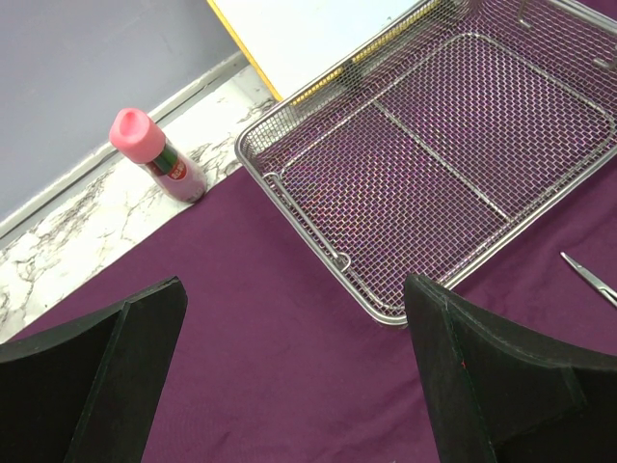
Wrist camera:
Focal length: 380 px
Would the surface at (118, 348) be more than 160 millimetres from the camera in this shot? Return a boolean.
false
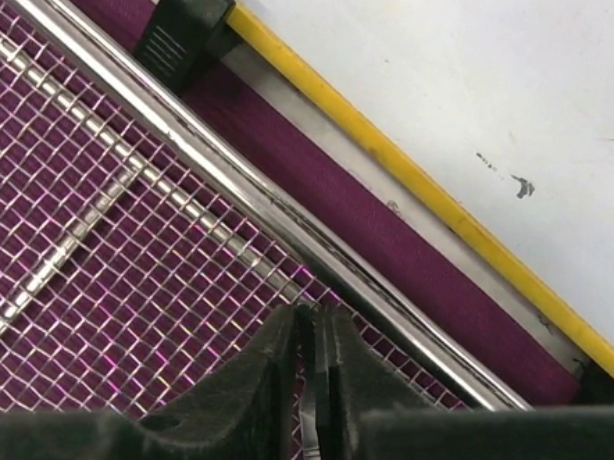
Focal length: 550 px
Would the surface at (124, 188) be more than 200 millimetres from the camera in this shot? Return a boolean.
false
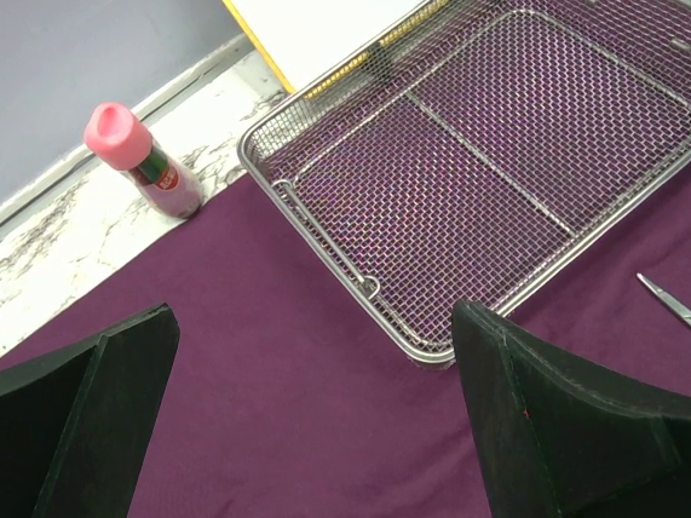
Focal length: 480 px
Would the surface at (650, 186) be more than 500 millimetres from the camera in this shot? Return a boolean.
false
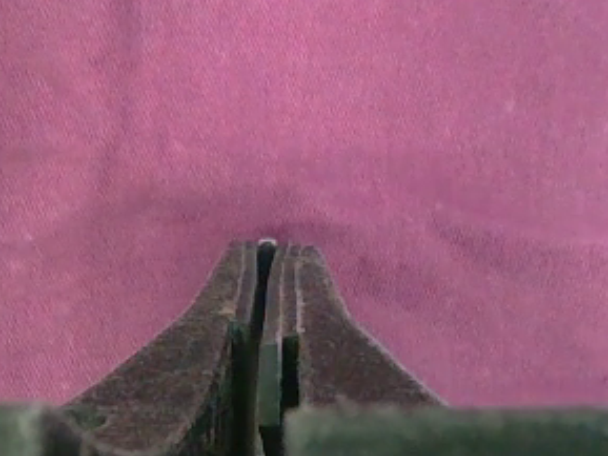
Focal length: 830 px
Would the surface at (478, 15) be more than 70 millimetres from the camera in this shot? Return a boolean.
true
